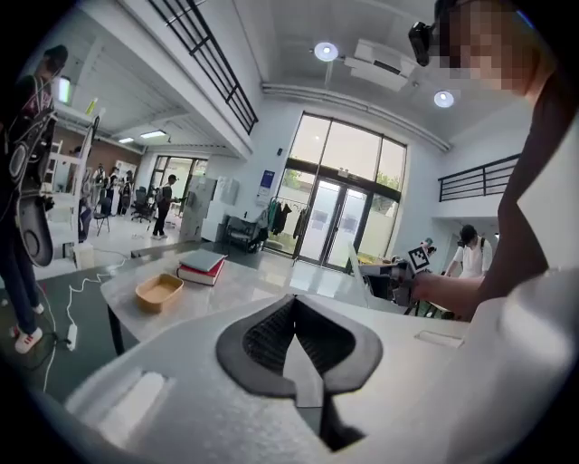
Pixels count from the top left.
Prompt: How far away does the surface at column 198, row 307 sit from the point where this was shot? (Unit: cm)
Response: 38.3

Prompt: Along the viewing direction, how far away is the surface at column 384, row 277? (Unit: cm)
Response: 31.5

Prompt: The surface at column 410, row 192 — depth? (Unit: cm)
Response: 304.6

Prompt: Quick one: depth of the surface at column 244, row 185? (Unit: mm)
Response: 3493

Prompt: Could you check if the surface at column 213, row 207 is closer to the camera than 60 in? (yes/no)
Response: No

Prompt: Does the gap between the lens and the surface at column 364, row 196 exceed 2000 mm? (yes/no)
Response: Yes

